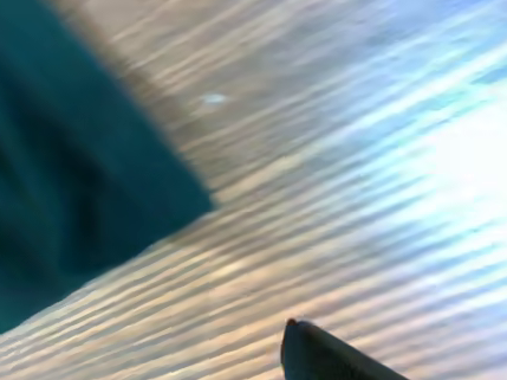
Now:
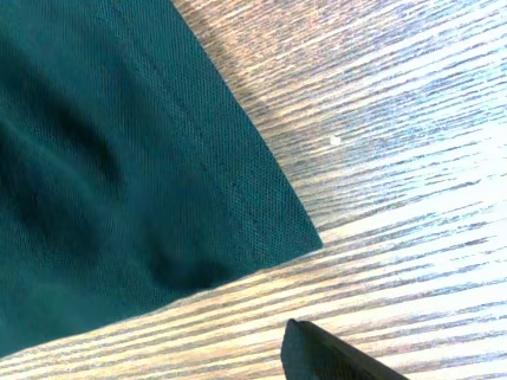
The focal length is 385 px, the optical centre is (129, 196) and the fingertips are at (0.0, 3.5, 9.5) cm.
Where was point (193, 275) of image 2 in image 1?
[106, 255]
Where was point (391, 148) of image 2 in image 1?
[269, 98]
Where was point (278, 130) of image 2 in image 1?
[159, 95]
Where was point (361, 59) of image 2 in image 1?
[225, 13]
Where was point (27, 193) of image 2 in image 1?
out of view
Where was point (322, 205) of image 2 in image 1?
[215, 165]
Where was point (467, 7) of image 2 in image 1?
out of view
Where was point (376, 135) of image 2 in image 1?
[253, 87]
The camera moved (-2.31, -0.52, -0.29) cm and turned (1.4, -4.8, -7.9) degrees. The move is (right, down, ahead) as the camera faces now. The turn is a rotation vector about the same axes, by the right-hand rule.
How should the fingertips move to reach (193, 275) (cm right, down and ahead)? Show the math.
Match in image 1: (106, 255)
Lens distortion: small
Without the rotation = (106, 255) rotated by (-1.4, 4.8, 7.9) degrees = (130, 263)
Shift in x = 130 - 193 = -63 px
Pixels from centre = 130 - 129 = 1 px
Depth = (focal length * move right - pixels from centre * move ahead) / shift = (385 * (-2.31) - 1 * (-0.29)) / (-63) = (-889.35 - (-0.29)) / (-63) = -889.06 / (-63) = 14.1 cm
Right of the camera = (x - centre x) * depth / focal length = (193 - 129) * 14.1 / 385 = 2.3 cm
Down from the camera = (y - centre y) * depth / focal length = (275 - 196) * 14.1 / 385 = 2.9 cm
From the fingertips = (right, down, depth) - fingertips = (2.3, 2.9, 14.1) - (0.0, 3.5, 9.5) = (2.3, -0.6, 4.6) cm
If I closed now, would that point be between the fingertips? no
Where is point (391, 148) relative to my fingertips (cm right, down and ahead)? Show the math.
Match in image 1: (269, 98)
Lens distortion: small
Without the rotation = (269, 98) rotated by (-1.4, 4.8, 7.9) degrees = (318, 128)
Shift in x = 318 - 391 = -73 px
Pixels from centre = 318 - 129 = 189 px
Depth = (focal length * move right - pixels from centre * move ahead) / shift = (385 * (-2.31) - 189 * (-0.29)) / (-73) = (-889.35 - (-54.81)) / (-73) = -834.54 / (-73) = 11.4 cm
Right of the camera = (x - centre x) * depth / focal length = (391 - 129) * 11.4 / 385 = 7.8 cm
Down from the camera = (y - centre y) * depth / focal length = (148 - 196) * 11.4 / 385 = -1.4 cm
From the fingertips = (right, down, depth) - fingertips = (7.8, -1.4, 11.4) - (0.0, 3.5, 9.5) = (7.8, -4.9, 1.9) cm
If I closed now, would that point be between the fingertips? no
